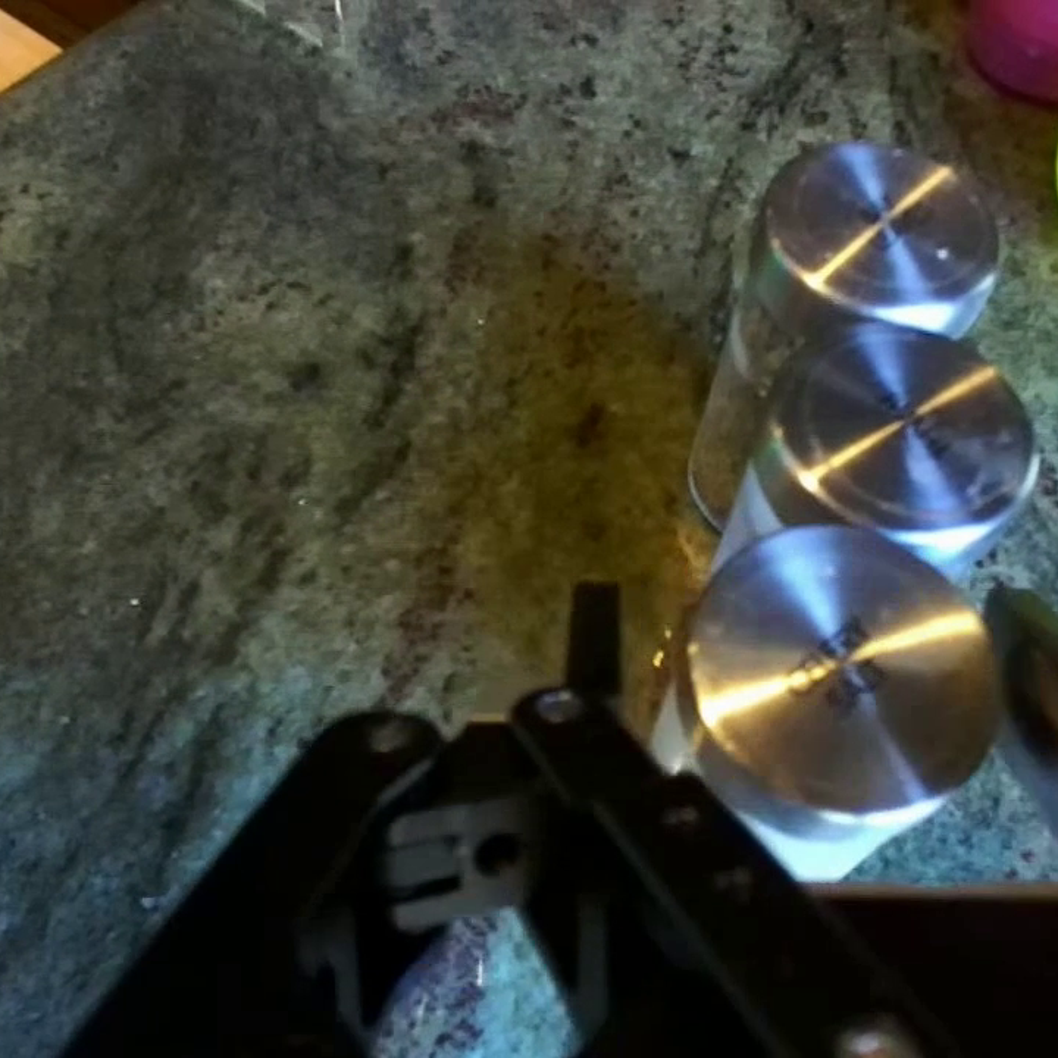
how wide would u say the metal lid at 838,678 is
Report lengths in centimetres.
Approximately 4.3cm.
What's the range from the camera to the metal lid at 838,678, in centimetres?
The metal lid at 838,678 sits about 14.4cm away.
